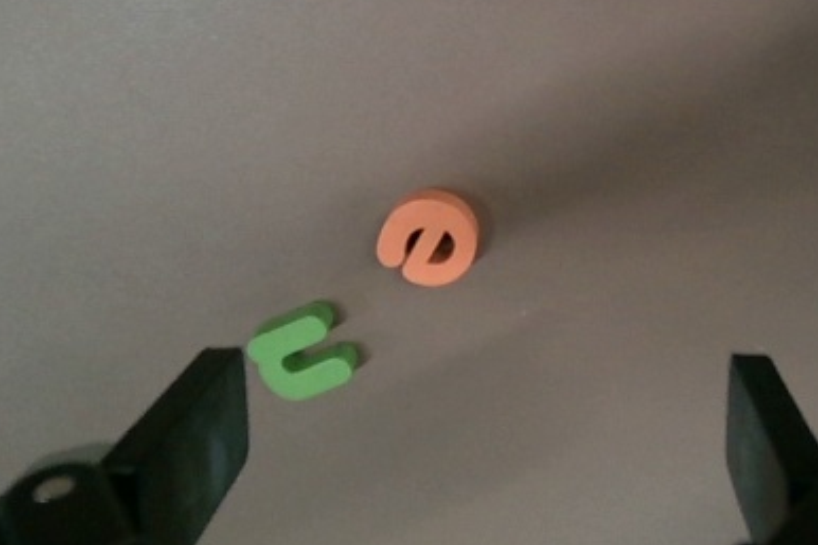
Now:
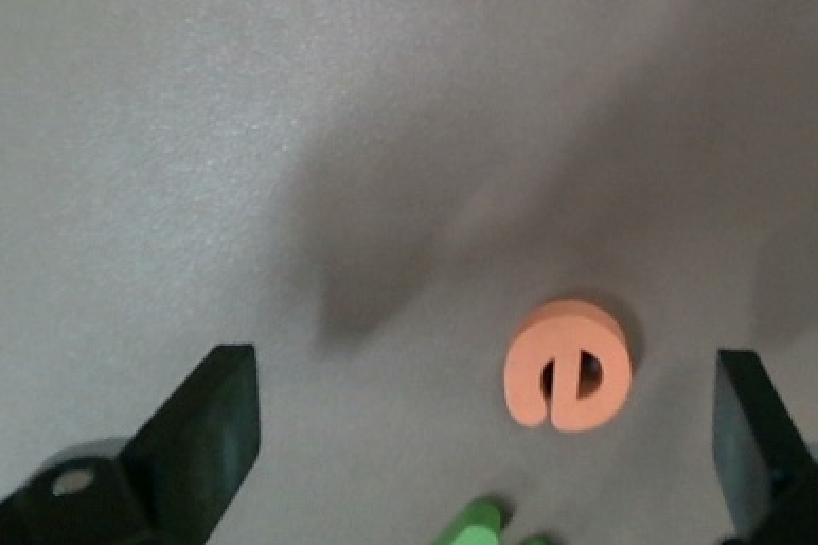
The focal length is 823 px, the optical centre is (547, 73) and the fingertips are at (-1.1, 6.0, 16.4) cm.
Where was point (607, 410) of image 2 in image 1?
[445, 277]
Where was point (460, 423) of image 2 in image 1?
[335, 243]
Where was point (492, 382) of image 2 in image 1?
[372, 226]
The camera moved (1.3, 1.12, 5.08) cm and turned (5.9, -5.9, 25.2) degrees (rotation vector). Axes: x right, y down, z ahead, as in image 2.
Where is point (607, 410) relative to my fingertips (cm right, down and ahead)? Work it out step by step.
Match in image 1: (445, 277)
Lens distortion: small
With the camera's turn undone = (445, 277) rotated by (-5.9, 5.9, -25.2) degrees = (644, 373)
Disparity in x = 644 - 607 = 37 px
Pixels from centre = 644 - 547 = 97 px
Depth = (focal length * move right - pixels from centre * move ahead) / disparity = (823 * 1.3 - 97 * 5.08) / 37 = (1069.9 - 492.76) / 37 = 577.14 / 37 = 15.6 cm
Right of the camera = (x - centre x) * depth / focal length = (607 - 547) * 15.6 / 823 = 1.1 cm
Down from the camera = (y - centre y) * depth / focal length = (410 - 73) * 15.6 / 823 = 6.4 cm
Offset = (right, down, depth) - fingertips = (1.1, 6.4, 15.6) - (-1.1, 6.0, 16.4) = (2.2, 0.4, -0.8) cm
Between the fingers? maybe
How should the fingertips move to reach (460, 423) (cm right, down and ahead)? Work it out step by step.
Match in image 1: (335, 243)
Lens distortion: small
With the camera's turn undone = (335, 243) rotated by (-5.9, 5.9, -25.2) degrees = (527, 385)
Disparity in x = 527 - 460 = 67 px
Pixels from centre = 527 - 547 = -20 px
Depth = (focal length * move right - pixels from centre * move ahead) / disparity = (823 * 1.3 - (-20) * 5.08) / 67 = (1069.9 - (-101.6)) / 67 = 1171.5 / 67 = 17.5 cm
Right of the camera = (x - centre x) * depth / focal length = (460 - 547) * 17.5 / 823 = -1.8 cm
Down from the camera = (y - centre y) * depth / focal length = (423 - 73) * 17.5 / 823 = 7.4 cm
Offset = (right, down, depth) - fingertips = (-1.8, 7.4, 17.5) - (-1.1, 6.0, 16.4) = (-0.7, 1.4, 1.1) cm
Between the fingers? maybe
